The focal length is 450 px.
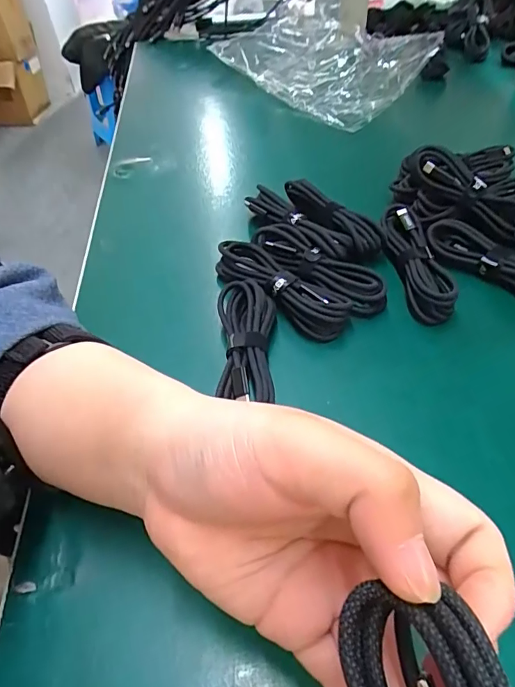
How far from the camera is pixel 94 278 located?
1.418ft

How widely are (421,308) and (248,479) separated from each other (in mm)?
231

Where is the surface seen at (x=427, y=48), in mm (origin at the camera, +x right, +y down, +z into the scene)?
(206, -357, 545)

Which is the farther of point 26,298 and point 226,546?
point 26,298

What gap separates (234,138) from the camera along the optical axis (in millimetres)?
518

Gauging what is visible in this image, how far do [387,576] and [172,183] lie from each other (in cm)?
42.6

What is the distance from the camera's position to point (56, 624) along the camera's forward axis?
203 millimetres

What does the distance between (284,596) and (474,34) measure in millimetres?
779

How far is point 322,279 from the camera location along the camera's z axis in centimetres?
32.4

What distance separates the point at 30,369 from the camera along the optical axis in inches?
7.99

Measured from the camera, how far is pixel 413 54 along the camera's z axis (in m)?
0.558

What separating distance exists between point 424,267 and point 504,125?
0.450 metres

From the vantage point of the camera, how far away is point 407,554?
102mm

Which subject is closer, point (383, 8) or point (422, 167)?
point (422, 167)

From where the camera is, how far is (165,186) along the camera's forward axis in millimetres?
447

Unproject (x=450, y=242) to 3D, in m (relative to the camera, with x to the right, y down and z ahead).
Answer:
(0.157, -0.082, 0.366)

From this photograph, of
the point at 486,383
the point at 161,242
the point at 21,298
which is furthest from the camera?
the point at 161,242

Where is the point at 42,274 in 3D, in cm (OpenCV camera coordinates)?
(-12.8, -4.1, 26.8)

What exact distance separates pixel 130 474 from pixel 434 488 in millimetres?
102

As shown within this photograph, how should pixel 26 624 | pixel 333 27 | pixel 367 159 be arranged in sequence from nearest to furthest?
pixel 26 624
pixel 367 159
pixel 333 27

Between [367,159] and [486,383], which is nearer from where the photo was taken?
[486,383]

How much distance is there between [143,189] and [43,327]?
0.847ft

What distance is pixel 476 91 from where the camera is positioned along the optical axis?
660 mm
